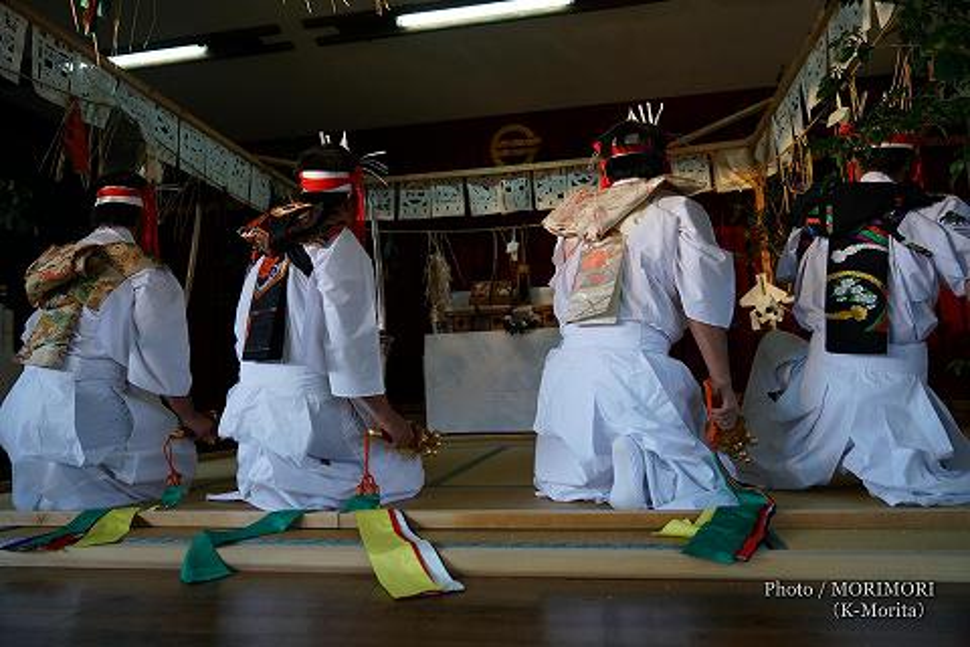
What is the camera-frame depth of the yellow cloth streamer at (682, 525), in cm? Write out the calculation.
Edge pixels: (655, 532), (712, 516)
True size across the view ≈ 15.1 cm
Size in the image = √((712 − 655)² + (532 − 516)²) = 59 px
Focal length ≈ 750 px
Distance = focal length × true size ÷ size in the image = 750 × 15.1 ÷ 59 = 191.9 cm
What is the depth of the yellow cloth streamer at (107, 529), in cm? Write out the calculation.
Edge pixels: (74, 546), (140, 508)
True size across the view ≈ 23.2 cm
Size in the image = √((140 − 74)² + (546 − 508)²) = 76 px
Distance = focal length × true size ÷ size in the image = 750 × 23.2 ÷ 76 = 228.9 cm
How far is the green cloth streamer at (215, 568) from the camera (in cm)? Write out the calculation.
Edge pixels: (184, 554), (297, 524)
True size across the view ≈ 32.3 cm
Size in the image = √((297 − 184)² + (554 − 524)²) = 117 px
Distance = focal length × true size ÷ size in the image = 750 × 32.3 ÷ 117 = 207.1 cm
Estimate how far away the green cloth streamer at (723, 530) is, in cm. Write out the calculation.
Edge pixels: (765, 493), (707, 560)
True size across the view ≈ 21.7 cm
Size in the image = √((765 − 707)² + (560 − 493)²) = 89 px
Distance = focal length × true size ÷ size in the image = 750 × 21.7 ÷ 89 = 182.9 cm
